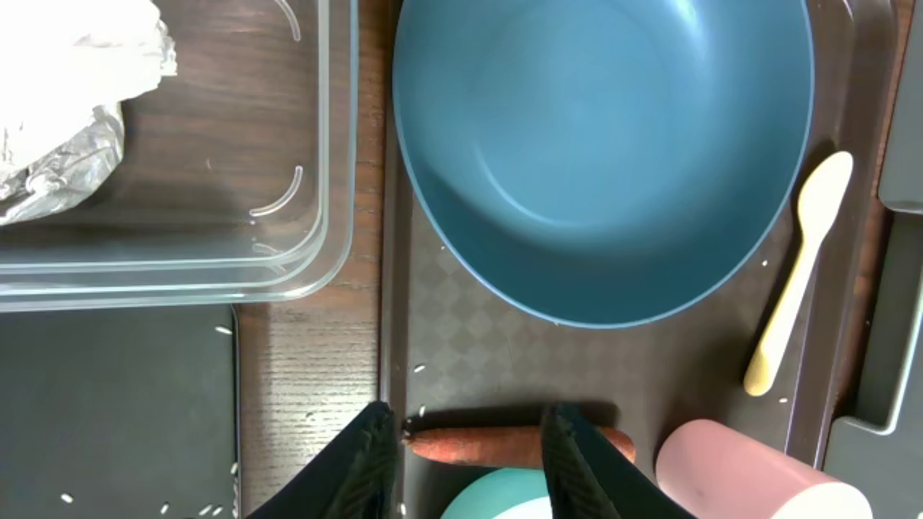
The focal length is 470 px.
**Suppose the picture is shown in a mirror. Does the dark-blue bowl at (603, 116) then appear on the right?
(A) yes
(B) no**
B

**Nudging the dark-blue bowl at (603, 116) so it sits further from the image's vertical centre line means moving it which way, right or left?
(A) left
(B) right**
B

